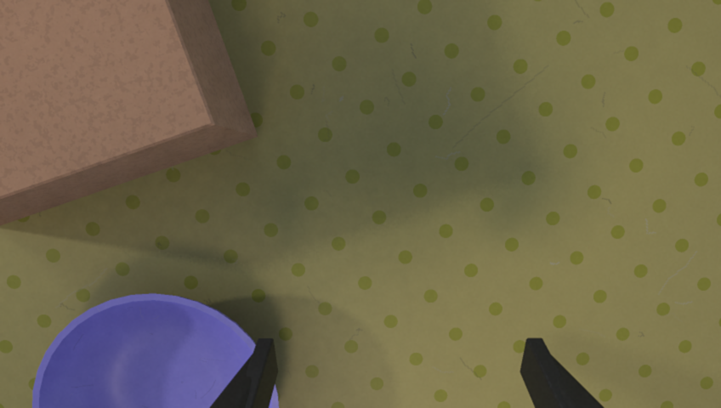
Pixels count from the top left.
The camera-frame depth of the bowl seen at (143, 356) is 21 cm.
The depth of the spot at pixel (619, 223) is 21 cm.
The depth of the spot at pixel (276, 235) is 21 cm.
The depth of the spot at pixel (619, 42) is 20 cm.
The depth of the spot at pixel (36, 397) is 18 cm.
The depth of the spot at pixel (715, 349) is 22 cm.
